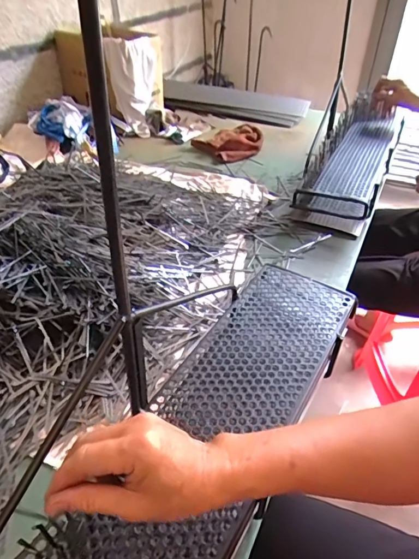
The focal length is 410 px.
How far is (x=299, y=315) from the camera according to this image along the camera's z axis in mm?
553

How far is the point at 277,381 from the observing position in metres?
0.471

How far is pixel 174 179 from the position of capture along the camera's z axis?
1.078 metres

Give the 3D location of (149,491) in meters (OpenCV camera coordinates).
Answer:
(-0.040, 0.141, 0.275)

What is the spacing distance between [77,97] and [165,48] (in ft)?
2.701

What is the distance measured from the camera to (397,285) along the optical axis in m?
0.891

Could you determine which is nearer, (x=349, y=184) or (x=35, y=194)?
(x=35, y=194)

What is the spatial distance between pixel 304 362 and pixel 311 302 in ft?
0.361

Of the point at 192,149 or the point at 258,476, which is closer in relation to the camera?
the point at 258,476

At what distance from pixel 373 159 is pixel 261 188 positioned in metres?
0.330

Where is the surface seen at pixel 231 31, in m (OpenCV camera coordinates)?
(0.112, -1.257, 2.086)

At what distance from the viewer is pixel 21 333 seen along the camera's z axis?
0.598 metres

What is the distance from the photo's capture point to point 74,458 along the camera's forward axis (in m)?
0.282

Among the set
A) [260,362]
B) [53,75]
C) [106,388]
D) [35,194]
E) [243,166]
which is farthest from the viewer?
[53,75]

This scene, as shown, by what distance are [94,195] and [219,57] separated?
1.874 m

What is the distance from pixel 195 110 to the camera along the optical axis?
58.10 inches

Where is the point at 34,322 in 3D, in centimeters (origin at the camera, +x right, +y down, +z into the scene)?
(-24.6, 6.1, 57.8)

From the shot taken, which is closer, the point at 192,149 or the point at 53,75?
the point at 192,149

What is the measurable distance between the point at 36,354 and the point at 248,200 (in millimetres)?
607

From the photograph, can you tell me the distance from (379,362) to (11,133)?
4.339 feet

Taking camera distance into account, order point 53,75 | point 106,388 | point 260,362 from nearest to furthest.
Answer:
point 260,362
point 106,388
point 53,75

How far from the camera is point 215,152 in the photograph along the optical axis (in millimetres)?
1179

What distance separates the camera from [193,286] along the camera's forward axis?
73.6 centimetres
